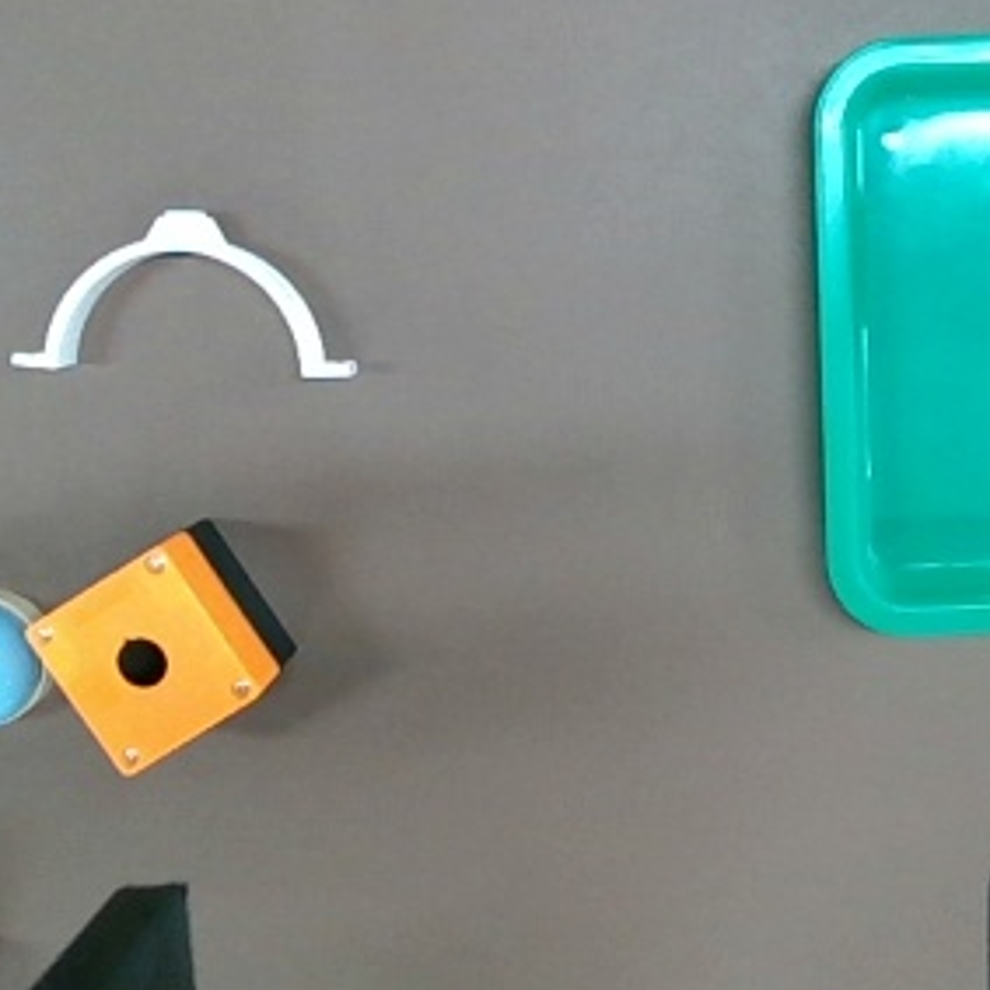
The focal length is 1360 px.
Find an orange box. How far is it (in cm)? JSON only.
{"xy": [169, 648], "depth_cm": 57.0}
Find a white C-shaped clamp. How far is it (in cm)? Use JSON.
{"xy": [176, 232], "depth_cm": 59.9}
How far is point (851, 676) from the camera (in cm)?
64.1
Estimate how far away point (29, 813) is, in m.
0.65
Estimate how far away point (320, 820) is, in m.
0.65
